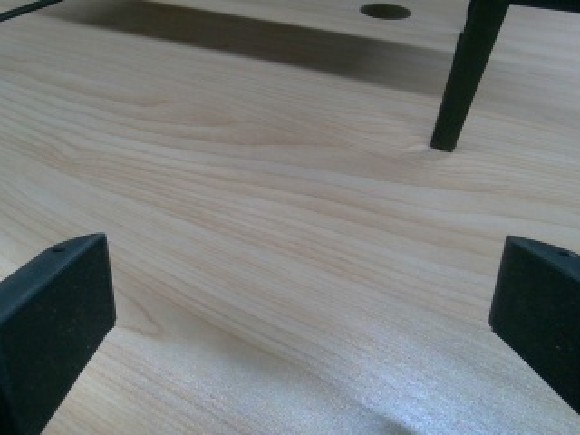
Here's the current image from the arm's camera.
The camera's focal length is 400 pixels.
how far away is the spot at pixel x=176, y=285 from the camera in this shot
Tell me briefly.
Depth: 15.0 cm.

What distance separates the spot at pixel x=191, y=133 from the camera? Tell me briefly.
22.2 cm or so.

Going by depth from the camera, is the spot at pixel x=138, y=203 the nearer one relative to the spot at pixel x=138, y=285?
nope

